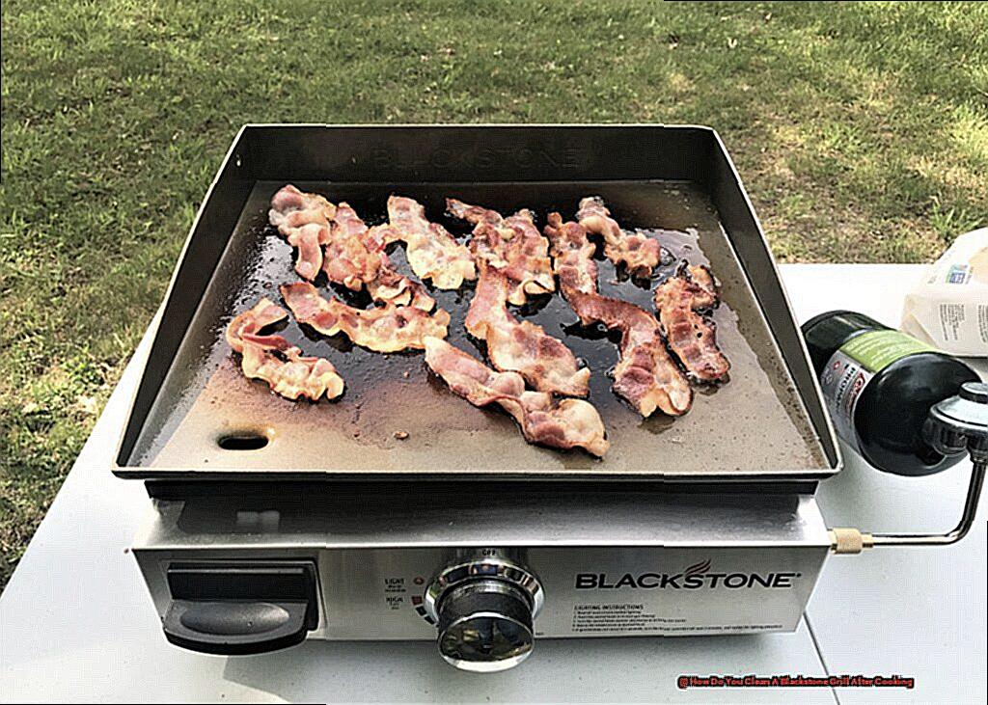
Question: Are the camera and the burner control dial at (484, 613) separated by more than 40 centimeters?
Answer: Yes.

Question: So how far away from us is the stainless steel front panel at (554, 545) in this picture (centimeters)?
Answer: 82.5

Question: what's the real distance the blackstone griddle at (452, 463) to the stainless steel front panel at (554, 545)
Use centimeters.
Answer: 11.0

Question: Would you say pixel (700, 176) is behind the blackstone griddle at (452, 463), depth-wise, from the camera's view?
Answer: Yes.

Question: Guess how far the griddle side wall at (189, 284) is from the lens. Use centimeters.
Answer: 103.7

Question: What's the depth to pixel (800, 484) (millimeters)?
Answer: 857

